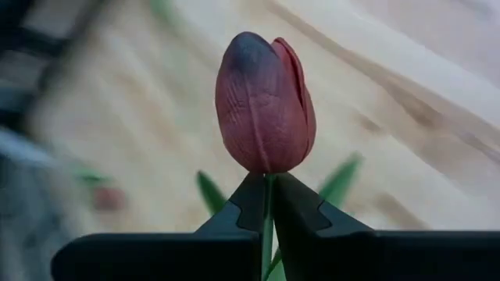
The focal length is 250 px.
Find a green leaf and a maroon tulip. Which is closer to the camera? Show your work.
Green leaf: at (214, 199), depth ≈ 32.8 cm
Maroon tulip: at (262, 97), depth ≈ 8.9 cm
Compare the depths: 8.9 < 32.8
Answer: maroon tulip
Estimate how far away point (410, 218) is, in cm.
23.5
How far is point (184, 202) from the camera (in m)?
0.347
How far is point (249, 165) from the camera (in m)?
0.095
